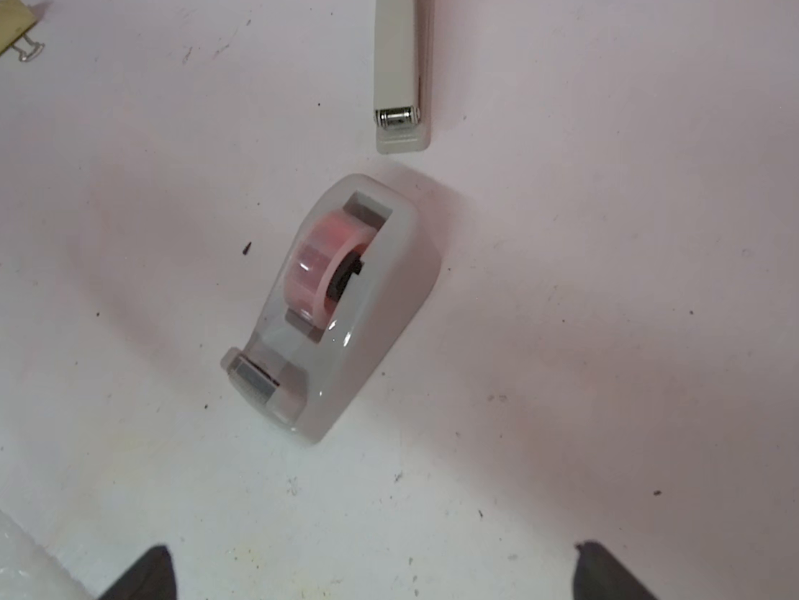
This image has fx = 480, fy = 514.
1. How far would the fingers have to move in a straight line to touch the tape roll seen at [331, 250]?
About 13.7 cm from the tape roll seen at [331, 250].
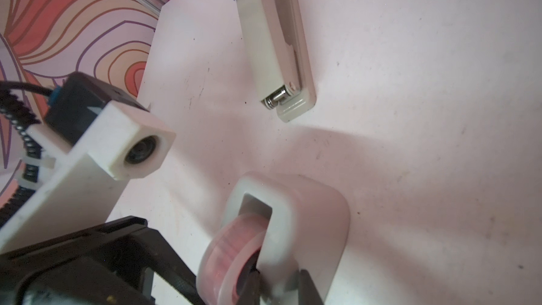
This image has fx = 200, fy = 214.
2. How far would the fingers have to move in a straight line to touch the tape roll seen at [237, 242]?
About 3.0 cm from the tape roll seen at [237, 242].
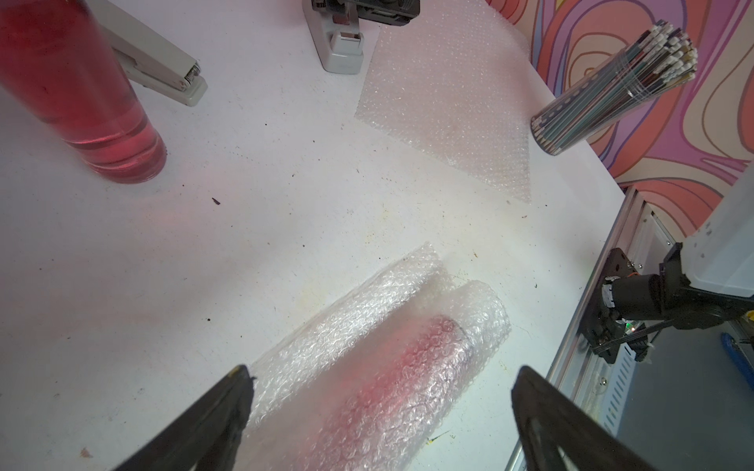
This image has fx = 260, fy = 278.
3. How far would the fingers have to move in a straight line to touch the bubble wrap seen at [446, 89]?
About 42.8 cm from the bubble wrap seen at [446, 89].
